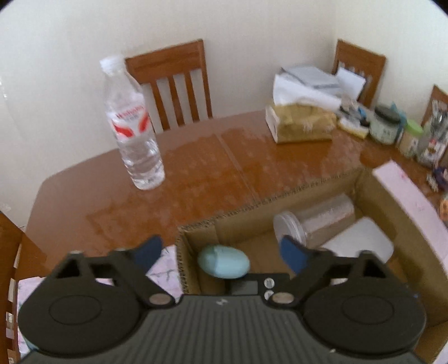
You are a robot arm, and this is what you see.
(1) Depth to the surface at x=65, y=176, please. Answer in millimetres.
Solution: 400 mm
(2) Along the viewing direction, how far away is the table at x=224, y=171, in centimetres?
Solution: 35.6 cm
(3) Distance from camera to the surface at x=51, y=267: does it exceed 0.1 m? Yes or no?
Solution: Yes
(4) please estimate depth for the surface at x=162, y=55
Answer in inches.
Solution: 31.4 in
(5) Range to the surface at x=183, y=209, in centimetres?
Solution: 30.7 cm
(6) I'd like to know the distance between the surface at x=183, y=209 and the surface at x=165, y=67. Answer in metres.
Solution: 0.827 m
